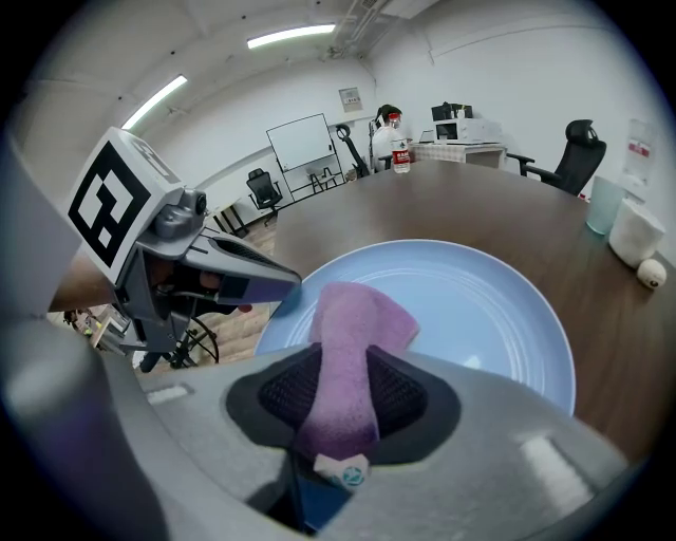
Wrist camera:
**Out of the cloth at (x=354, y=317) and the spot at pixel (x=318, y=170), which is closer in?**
The cloth at (x=354, y=317) sits closer.

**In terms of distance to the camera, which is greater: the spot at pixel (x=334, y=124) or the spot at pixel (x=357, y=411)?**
Farther: the spot at pixel (x=334, y=124)

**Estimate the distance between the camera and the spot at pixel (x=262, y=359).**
That's 2.7 inches.

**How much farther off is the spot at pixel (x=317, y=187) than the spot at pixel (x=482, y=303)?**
Just about 124.0 inches.

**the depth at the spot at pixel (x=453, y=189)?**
Somewhere near 13.2 inches.

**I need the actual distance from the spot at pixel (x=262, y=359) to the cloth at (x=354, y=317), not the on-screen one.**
I'd say 2.6 inches.

